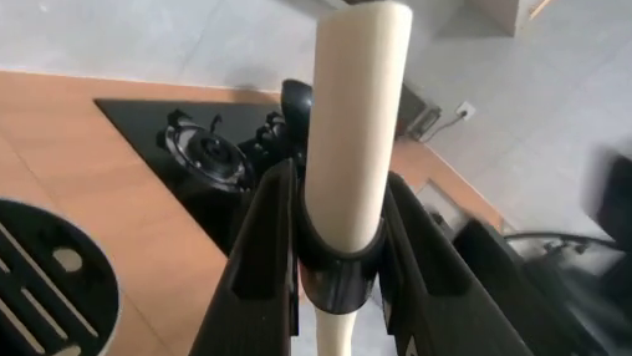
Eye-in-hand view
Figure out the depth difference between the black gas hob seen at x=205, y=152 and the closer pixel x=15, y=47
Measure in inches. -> 7.4 inches
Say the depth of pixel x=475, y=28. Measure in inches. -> 70.2 inches
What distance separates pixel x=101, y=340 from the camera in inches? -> 9.7 inches
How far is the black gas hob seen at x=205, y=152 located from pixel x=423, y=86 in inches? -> 52.5 inches
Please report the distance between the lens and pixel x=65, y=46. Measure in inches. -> 29.1 inches
